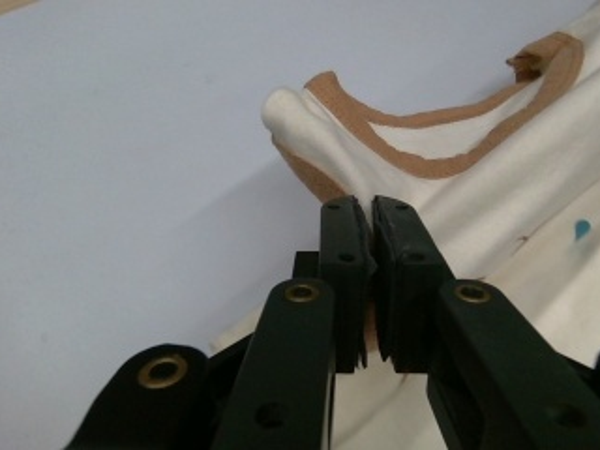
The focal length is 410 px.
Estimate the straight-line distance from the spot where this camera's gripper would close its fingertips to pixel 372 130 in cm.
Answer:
4.0

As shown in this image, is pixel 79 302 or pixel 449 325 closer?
pixel 449 325

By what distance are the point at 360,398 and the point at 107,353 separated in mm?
98

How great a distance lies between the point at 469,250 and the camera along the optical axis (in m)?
0.108

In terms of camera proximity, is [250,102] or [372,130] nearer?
[372,130]

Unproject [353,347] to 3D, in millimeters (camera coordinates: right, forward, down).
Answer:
(11, 82, 25)

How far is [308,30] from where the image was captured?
10.18 inches

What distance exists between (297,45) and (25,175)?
16.4cm

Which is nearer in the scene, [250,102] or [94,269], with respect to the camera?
[94,269]

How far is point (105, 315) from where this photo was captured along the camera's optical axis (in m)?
0.171

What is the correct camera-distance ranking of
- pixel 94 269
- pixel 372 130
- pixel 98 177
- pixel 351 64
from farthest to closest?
pixel 351 64 > pixel 98 177 > pixel 94 269 > pixel 372 130

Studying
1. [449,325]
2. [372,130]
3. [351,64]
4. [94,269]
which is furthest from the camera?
[351,64]

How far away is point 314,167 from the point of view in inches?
4.65

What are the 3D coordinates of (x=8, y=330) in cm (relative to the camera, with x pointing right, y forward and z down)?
(-11.5, 17.0, 4.2)

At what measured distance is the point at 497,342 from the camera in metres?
0.058

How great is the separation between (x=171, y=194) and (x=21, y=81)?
0.423 ft

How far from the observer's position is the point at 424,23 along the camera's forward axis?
258 millimetres

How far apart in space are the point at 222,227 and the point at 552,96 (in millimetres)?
141

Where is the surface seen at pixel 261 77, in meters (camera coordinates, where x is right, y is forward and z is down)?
(-0.022, 0.238, -0.085)

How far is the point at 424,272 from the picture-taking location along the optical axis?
75 millimetres

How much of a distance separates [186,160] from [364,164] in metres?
0.122

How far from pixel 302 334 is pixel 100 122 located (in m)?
0.209

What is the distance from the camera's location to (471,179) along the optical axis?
112 millimetres

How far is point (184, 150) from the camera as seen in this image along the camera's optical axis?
214 millimetres

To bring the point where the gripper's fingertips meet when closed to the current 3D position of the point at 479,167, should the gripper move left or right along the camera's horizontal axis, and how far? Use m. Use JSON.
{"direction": "right", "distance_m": 0.032}

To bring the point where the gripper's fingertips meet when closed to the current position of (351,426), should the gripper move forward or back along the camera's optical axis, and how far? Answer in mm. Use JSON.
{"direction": "forward", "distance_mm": 29}

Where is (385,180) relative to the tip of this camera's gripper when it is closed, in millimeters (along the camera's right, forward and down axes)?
(5, 4, -20)
